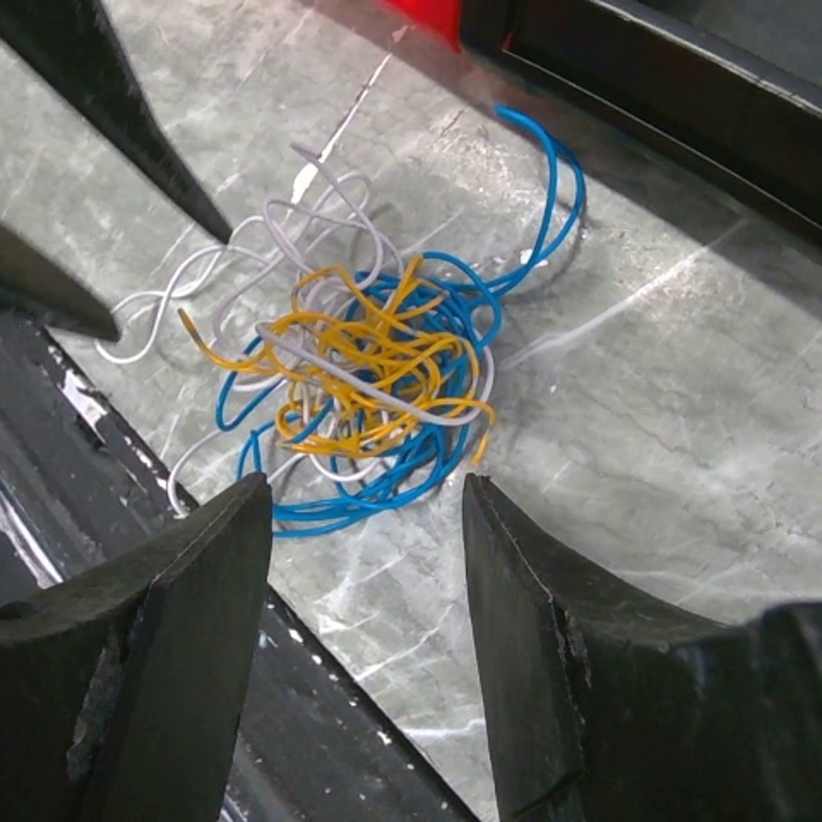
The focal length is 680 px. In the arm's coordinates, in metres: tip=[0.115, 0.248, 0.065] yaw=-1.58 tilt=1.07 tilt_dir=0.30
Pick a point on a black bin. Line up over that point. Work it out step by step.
Black bin: pixel (721, 103)
Where the gripper would land: (462, 491)
Offset right in the image ~ 0.074 m
Offset up in the image ~ 0.080 m
Image right, in the arm's axes = (cos(yaw), sin(yaw)) = (cos(-1.58), sin(-1.58)) = (-0.009, -1.000)
Image up, in the arm's axes = (-sin(yaw), cos(yaw)) = (1.000, -0.009)
Move = offset right * image right + offset up * image up = 0.074 * (-0.009, -1.000) + 0.080 * (1.000, -0.009) = (0.079, -0.075) m
New position = tip + move = (0.115, 0.248) + (0.079, -0.075) = (0.194, 0.173) m
Length of the move = sqrt(0.079**2 + (-0.075)**2) = 0.109 m
Already lined up (within 0.02 m)? 0.109 >= 0.02, so no
